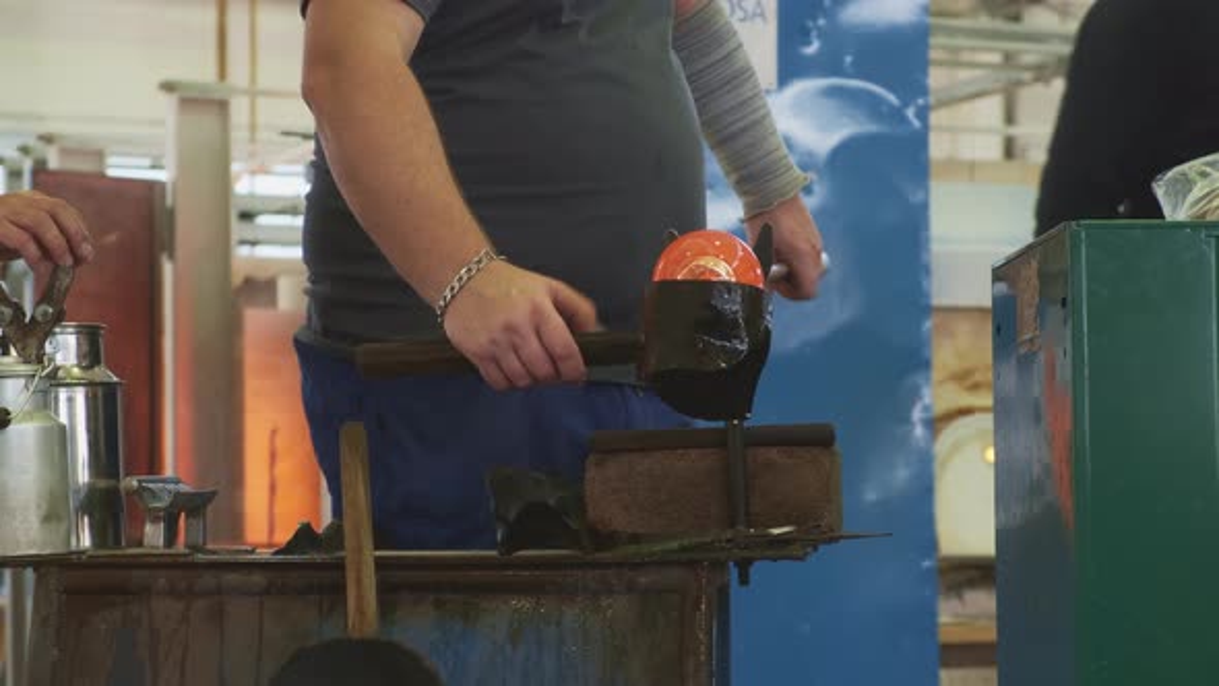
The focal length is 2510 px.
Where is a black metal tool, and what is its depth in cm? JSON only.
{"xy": [666, 358], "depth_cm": 200.6}
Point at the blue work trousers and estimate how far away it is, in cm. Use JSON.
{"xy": [457, 443], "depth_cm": 233.3}
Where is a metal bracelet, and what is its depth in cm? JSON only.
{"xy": [463, 279], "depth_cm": 213.7}
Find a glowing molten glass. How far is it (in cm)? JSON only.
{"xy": [709, 259], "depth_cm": 199.4}
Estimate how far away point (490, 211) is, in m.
2.382
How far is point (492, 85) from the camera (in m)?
2.375
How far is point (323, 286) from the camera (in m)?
2.449
